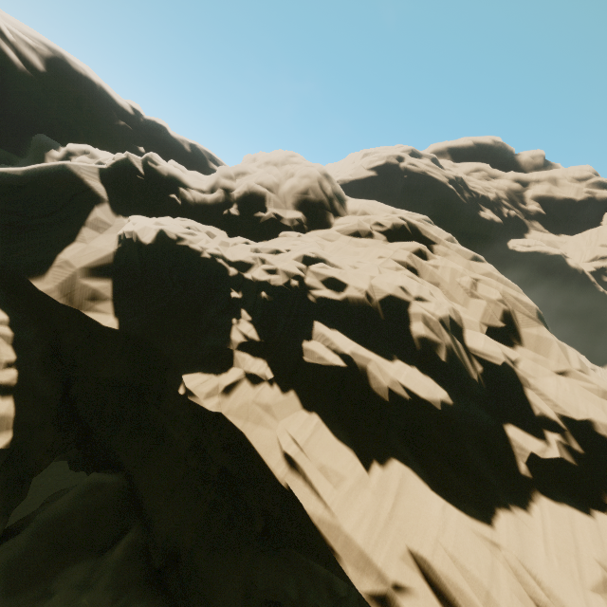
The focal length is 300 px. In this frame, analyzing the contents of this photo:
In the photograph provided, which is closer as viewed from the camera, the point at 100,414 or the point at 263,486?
the point at 263,486

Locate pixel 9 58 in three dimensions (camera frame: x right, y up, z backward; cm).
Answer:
(-2607, 2177, -2695)

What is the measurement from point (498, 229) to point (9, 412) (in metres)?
70.7

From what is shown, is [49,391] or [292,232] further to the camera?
[292,232]

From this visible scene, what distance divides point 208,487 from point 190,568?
261 cm

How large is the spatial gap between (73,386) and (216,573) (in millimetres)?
9834

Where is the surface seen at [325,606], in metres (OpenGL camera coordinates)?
(0.81, -11.08, -11.09)

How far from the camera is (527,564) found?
795cm

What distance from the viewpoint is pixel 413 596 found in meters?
7.32

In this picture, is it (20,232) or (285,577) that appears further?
(20,232)

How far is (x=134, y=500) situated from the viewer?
12.9 metres

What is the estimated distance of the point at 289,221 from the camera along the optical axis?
791 inches

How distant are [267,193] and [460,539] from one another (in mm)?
20003

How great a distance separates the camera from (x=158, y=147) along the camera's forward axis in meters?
44.5

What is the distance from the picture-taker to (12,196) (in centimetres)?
1498

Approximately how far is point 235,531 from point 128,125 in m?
47.5

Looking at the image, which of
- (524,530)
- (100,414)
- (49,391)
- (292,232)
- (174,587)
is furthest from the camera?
(292,232)

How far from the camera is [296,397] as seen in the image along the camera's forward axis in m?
11.8

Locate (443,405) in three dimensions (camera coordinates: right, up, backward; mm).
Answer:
(4771, -3477, -10352)

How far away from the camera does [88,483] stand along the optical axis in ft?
40.6

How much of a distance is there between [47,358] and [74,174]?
10352 millimetres

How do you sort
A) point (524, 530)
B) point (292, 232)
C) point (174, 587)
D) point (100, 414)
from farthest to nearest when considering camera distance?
point (292, 232), point (100, 414), point (174, 587), point (524, 530)

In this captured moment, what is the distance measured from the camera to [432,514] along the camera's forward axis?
855cm
